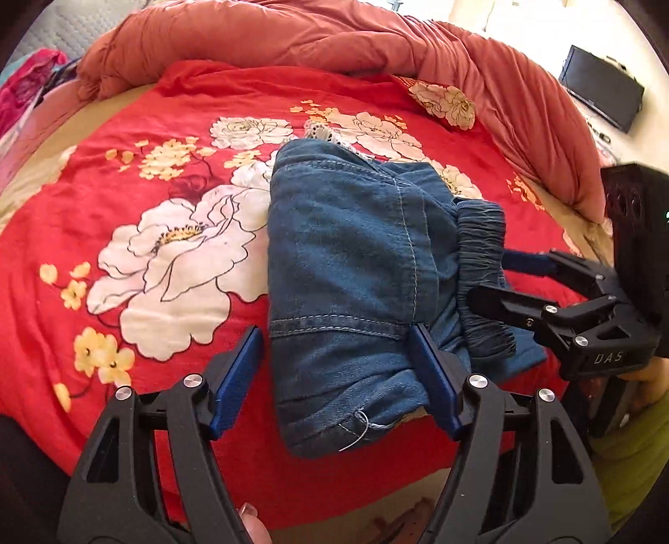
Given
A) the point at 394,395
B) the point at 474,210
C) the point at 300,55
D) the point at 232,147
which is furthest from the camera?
the point at 300,55

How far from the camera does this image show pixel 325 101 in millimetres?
415

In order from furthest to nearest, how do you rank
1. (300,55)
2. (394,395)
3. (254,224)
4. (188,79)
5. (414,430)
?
1. (300,55)
2. (188,79)
3. (254,224)
4. (414,430)
5. (394,395)

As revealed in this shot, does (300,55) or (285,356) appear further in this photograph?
(300,55)

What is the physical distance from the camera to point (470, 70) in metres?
0.452

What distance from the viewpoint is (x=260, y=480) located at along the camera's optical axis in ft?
0.297

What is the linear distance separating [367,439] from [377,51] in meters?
0.651

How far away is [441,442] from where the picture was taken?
123 mm

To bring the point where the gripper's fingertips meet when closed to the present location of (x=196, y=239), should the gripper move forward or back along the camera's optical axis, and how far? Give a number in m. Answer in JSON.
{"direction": "forward", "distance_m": 0.022}

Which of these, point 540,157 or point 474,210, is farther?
point 540,157

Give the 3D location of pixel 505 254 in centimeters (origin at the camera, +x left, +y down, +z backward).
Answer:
(-14.3, -1.1, -18.0)

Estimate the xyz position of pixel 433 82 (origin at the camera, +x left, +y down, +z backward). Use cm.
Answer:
(-24.3, -44.8, -47.3)

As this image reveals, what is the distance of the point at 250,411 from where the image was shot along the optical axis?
99 mm

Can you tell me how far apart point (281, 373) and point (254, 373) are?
1.4 cm

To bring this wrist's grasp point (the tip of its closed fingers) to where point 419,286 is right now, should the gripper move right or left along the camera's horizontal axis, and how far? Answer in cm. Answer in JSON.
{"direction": "right", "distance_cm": 4.0}

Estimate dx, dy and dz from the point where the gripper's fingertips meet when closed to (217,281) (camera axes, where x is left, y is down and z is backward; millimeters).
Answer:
(64, -27, -2)

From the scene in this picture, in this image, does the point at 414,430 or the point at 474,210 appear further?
the point at 474,210

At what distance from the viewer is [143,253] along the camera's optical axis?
0.136 m

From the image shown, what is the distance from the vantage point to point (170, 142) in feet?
0.787

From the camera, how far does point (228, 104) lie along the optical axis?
1.119 feet

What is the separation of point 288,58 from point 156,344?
0.590 m

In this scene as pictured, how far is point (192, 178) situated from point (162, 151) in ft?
0.284

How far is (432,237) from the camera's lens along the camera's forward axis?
137mm

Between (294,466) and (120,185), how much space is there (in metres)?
0.270

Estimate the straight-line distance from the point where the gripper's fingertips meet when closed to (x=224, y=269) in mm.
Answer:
71

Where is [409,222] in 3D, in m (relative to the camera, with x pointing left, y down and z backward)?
(-0.039, -0.023, -0.129)

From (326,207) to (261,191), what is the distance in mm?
100
